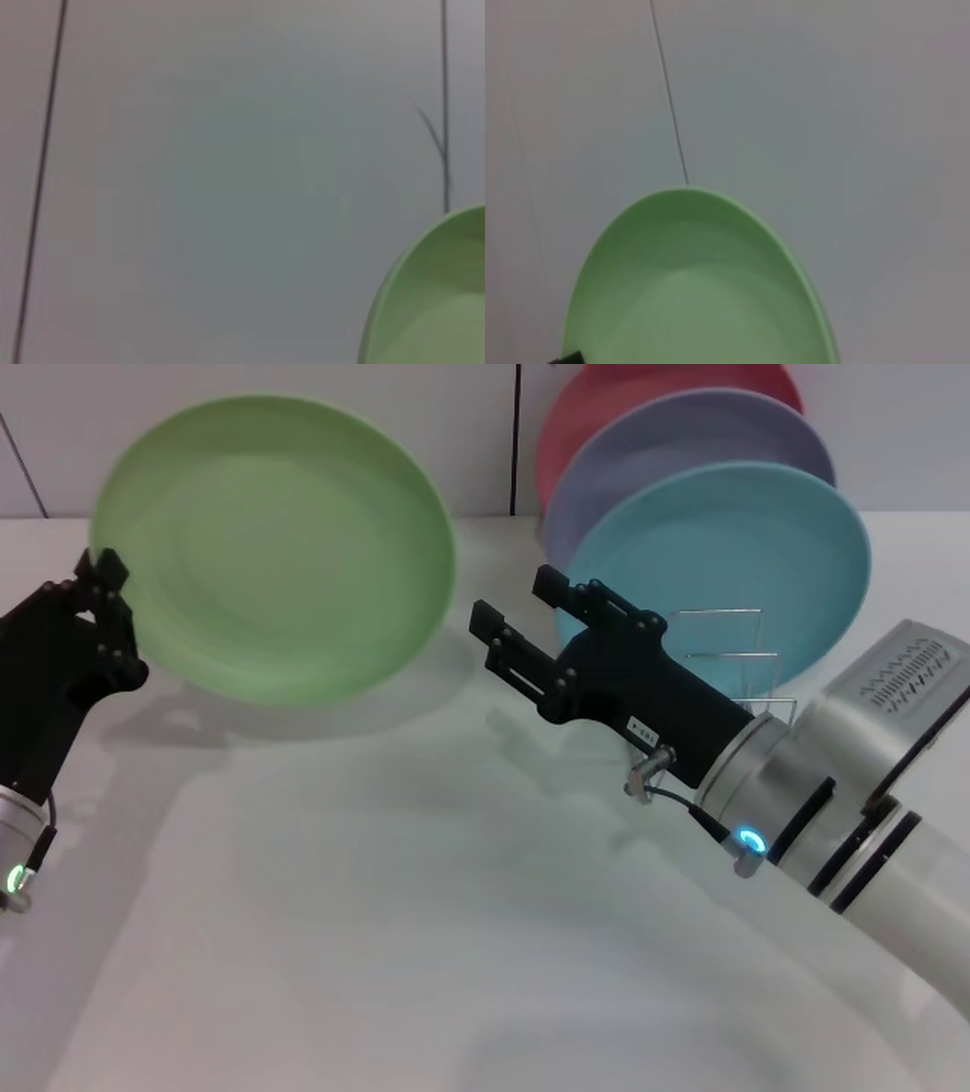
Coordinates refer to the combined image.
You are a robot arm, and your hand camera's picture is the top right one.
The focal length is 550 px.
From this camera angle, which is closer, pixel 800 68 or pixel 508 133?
pixel 800 68

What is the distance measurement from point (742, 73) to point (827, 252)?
188 millimetres

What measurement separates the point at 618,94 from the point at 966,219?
1.332 feet

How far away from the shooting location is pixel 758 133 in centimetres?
52.5

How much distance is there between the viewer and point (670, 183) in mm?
610

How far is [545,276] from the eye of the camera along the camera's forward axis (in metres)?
0.788

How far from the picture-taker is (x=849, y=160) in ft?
1.552

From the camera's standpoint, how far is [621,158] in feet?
2.152

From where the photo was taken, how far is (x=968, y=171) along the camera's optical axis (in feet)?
1.369

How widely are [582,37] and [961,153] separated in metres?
0.468

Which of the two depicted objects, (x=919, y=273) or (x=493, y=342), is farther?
(x=493, y=342)

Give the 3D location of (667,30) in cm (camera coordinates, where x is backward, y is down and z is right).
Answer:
(-58.2, -15.9, -6.3)

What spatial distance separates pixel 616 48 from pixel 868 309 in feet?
1.312

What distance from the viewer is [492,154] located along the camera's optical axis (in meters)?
0.848

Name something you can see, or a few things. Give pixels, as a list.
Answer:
- whole plate (701, 304)

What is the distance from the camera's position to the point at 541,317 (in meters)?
0.805

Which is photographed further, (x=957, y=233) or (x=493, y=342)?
(x=493, y=342)

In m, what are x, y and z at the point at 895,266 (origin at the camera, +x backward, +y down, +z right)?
(-0.465, 0.072, 0.142)
